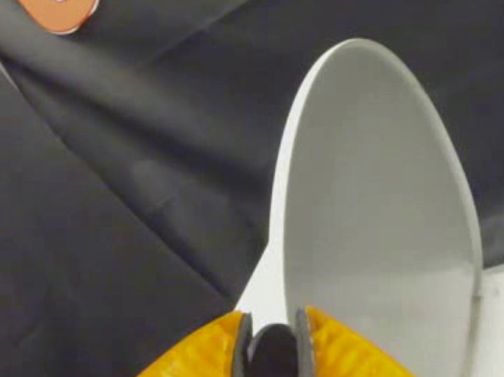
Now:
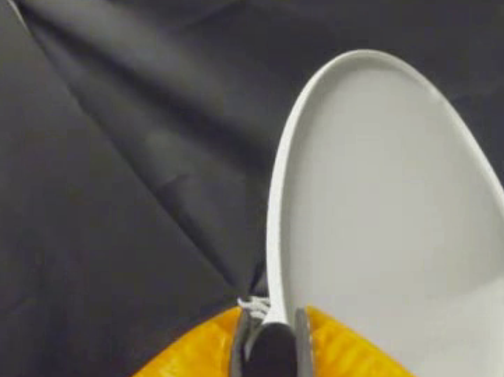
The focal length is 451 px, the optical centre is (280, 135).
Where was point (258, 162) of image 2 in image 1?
[241, 181]
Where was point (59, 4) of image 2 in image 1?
[34, 50]
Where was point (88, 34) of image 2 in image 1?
[64, 76]
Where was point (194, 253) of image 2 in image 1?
[187, 271]
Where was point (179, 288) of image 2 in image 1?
[179, 306]
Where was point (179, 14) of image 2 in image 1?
[143, 50]
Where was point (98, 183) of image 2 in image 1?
[90, 214]
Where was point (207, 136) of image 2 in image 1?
[186, 161]
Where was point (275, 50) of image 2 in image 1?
[236, 76]
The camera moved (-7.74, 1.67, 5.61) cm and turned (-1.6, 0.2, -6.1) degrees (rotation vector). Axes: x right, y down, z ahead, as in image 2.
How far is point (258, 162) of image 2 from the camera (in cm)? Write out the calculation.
In image 1: (241, 181)
Lens distortion: too large to triangulate
Depth ~ 116.9 cm
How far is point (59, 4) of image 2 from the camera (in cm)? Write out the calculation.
In image 1: (34, 50)
Lens distortion: too large to triangulate
Depth ~ 101.6 cm
